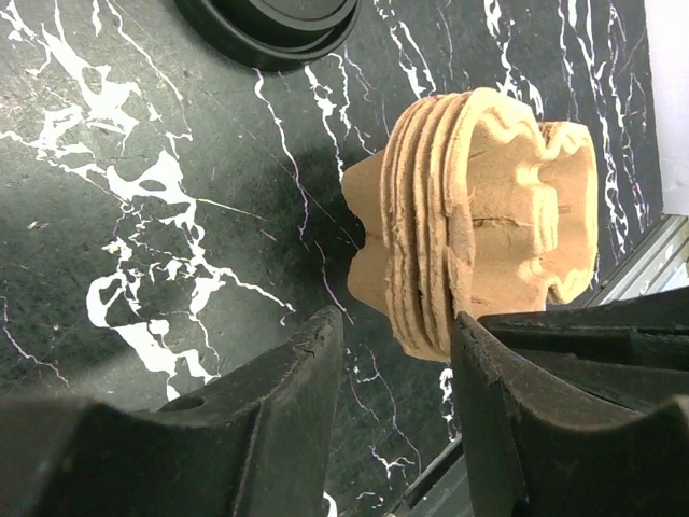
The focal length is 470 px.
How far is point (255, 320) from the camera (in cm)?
22.6
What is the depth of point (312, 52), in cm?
21.0
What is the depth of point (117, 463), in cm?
3.7
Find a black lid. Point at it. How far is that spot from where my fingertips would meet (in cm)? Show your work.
Where the fingertips would meet: pixel (394, 318), depth ≈ 14.9 cm
Black lid: pixel (275, 35), depth ≈ 19.5 cm
Forward = object depth - fingertip depth = 19.5 - 14.9 = 4.6 cm
Right of the fingertips ≈ -5.1 cm
Down from the fingertips ≈ -11.4 cm
Distance = √(forward² + right² + down²) = √(4.6² + (-5.1)² + (-11.4)²) = 13.3 cm
